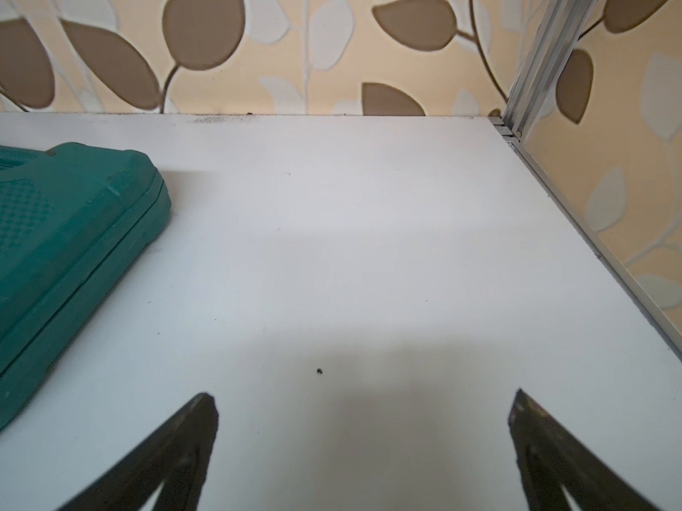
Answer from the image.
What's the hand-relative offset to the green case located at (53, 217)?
Should be 18.4 cm to the left, 2.9 cm up and 9.5 cm forward.
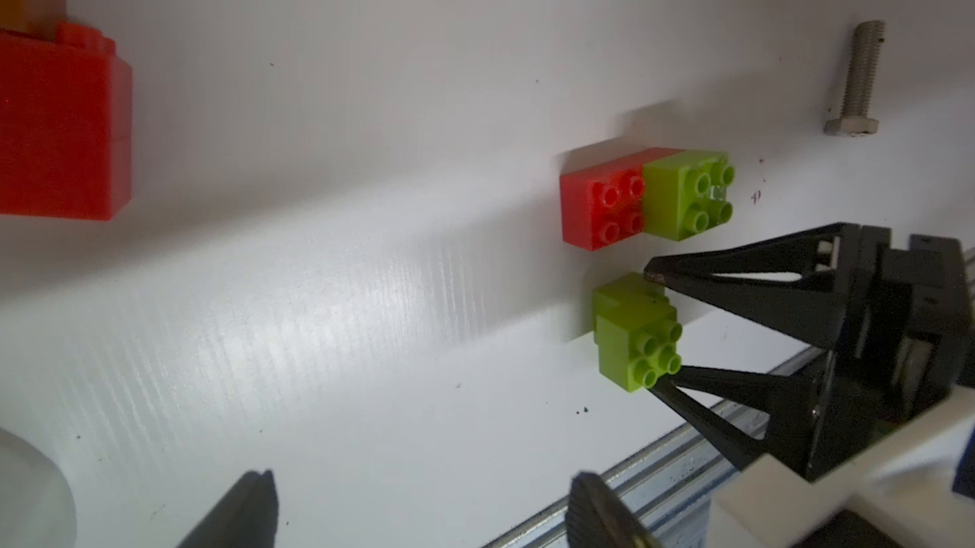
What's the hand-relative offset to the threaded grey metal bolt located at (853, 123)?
Should be 26.8 cm to the right, 2.8 cm up and 21.5 cm forward.
